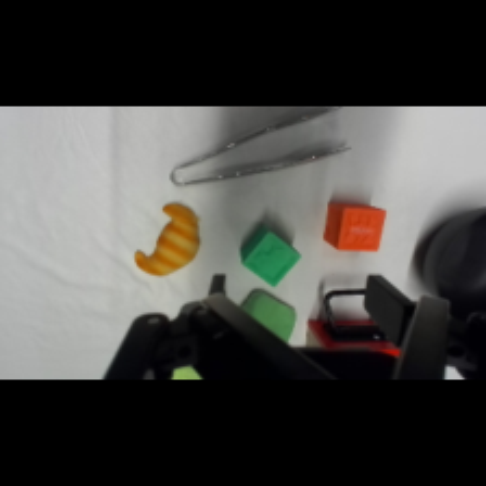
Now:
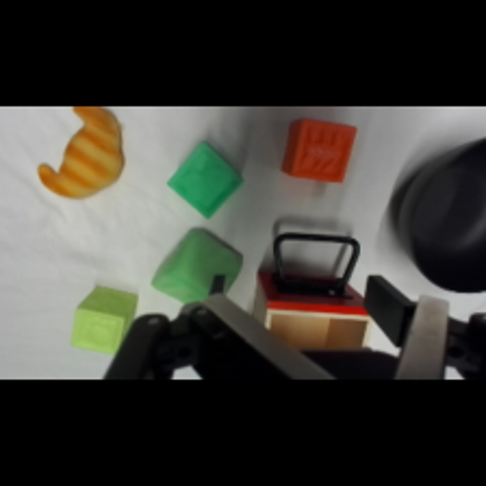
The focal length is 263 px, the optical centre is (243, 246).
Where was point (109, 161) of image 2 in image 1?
[188, 245]
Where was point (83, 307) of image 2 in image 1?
hidden
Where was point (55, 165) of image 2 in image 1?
[147, 251]
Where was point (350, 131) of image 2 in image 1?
[381, 213]
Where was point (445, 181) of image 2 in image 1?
[458, 236]
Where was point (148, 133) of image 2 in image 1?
[218, 221]
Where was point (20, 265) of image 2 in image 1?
[114, 331]
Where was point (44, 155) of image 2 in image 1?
[138, 244]
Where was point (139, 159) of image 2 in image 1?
[211, 240]
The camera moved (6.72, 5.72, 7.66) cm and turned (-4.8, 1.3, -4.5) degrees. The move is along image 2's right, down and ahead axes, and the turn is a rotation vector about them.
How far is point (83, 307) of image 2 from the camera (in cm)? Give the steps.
In image 1: hidden, so can't triangulate
Depth ≈ 30.7 cm
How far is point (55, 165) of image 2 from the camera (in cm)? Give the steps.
In image 1: (147, 251)
Lens distortion: small
With the camera's turn undone = (147, 251) rotated by (4.8, -1.3, 4.5) degrees = (141, 221)
Shift in x = 141 - 55 = 86 px
Pixels from centre = 141 - 243 = -102 px
Depth = (focal length * move right - pixels from centre * move ahead) / shift = (263 * 6.72 - (-102) * 7.66) / 86 = (1767.36 - (-781.32)) / 86 = 2548.68 / 86 = 29.6 cm
